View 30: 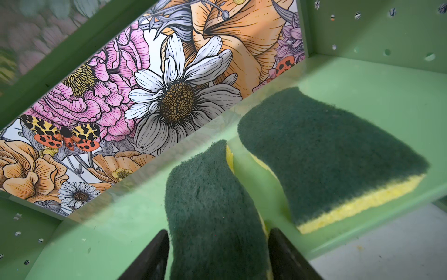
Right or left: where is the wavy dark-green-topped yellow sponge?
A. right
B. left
A.
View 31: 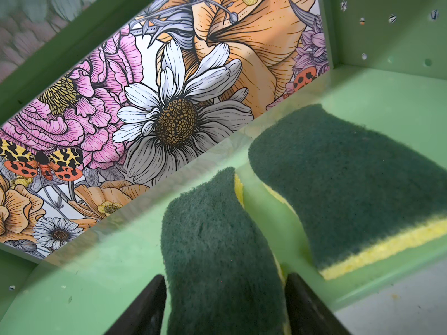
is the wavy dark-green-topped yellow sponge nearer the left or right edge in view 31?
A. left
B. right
B.
